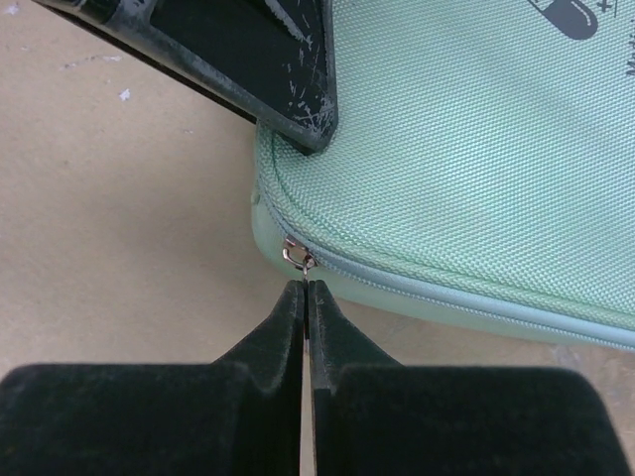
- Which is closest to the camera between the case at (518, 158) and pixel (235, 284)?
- the case at (518, 158)
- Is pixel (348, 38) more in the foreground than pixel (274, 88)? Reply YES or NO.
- NO
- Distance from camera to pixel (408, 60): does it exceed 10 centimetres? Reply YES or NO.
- YES
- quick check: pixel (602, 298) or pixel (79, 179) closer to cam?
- pixel (602, 298)
